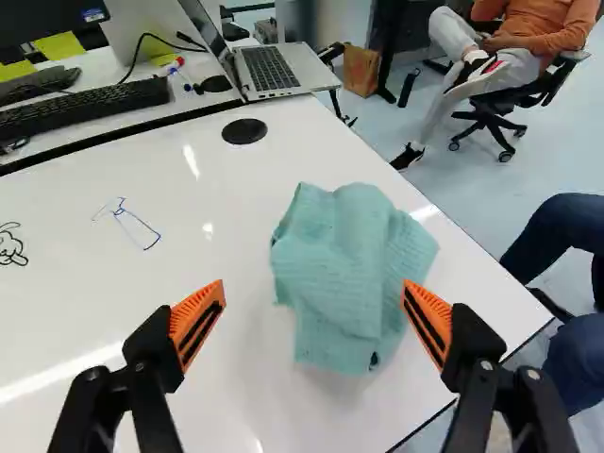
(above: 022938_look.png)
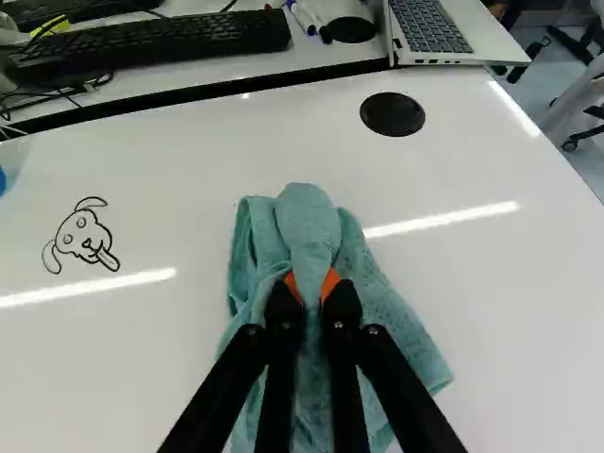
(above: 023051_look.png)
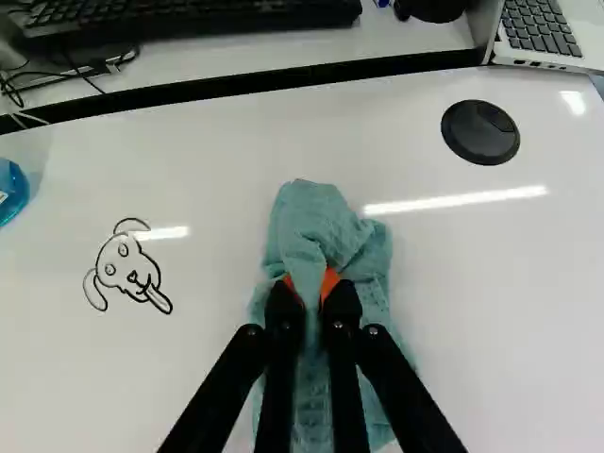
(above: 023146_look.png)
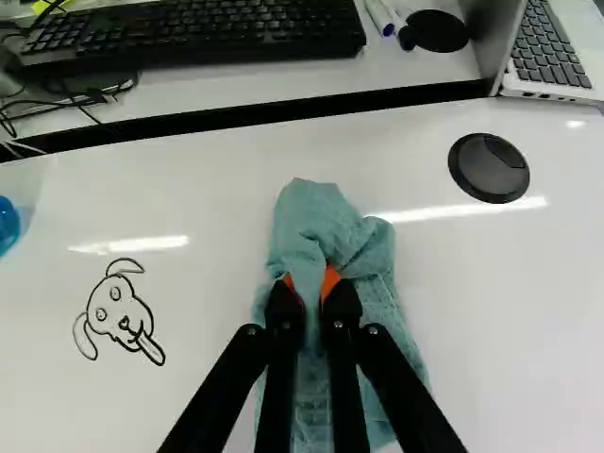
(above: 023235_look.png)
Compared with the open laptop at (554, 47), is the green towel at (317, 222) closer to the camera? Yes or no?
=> yes
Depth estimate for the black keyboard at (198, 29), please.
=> Maybe 26.7 centimeters.
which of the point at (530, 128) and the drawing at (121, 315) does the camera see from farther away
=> The point at (530, 128) lies farther out.
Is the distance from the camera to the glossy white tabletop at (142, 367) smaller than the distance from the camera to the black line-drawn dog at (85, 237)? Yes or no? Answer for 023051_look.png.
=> yes
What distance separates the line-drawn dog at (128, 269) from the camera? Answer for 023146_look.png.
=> 22.0 centimeters.
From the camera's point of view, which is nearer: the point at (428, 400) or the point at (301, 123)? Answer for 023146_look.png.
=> The point at (428, 400) is closest.
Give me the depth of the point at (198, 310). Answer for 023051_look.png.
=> Maybe 20.8 centimeters.
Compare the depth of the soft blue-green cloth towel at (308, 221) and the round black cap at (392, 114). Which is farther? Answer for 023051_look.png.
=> The farther one is the round black cap.
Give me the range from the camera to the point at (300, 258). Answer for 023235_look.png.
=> Looks like 15.1 centimeters.
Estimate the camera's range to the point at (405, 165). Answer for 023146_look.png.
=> It's 24.9 centimeters away.
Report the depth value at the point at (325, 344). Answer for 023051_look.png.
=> 12.4 centimeters from the camera.
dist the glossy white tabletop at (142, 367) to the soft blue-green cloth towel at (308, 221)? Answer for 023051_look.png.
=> Best guess: 18.8 centimeters.
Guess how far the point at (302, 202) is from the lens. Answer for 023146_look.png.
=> That's 17.0 centimeters.
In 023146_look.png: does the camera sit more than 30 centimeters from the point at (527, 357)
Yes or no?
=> no
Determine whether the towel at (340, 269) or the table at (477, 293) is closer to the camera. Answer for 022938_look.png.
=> The towel, it seems.
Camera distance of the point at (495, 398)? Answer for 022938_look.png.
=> Its depth is about 9.2 centimeters.
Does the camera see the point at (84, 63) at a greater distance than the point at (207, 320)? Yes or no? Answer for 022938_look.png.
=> yes
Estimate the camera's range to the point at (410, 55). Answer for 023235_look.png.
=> Its depth is about 29.5 centimeters.
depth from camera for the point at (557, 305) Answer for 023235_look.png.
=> Close to 20.8 centimeters.
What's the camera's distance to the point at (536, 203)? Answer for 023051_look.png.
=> It's roughly 25.5 centimeters from the lens.
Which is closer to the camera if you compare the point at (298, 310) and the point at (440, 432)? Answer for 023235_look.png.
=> The nearer one is the point at (440, 432).
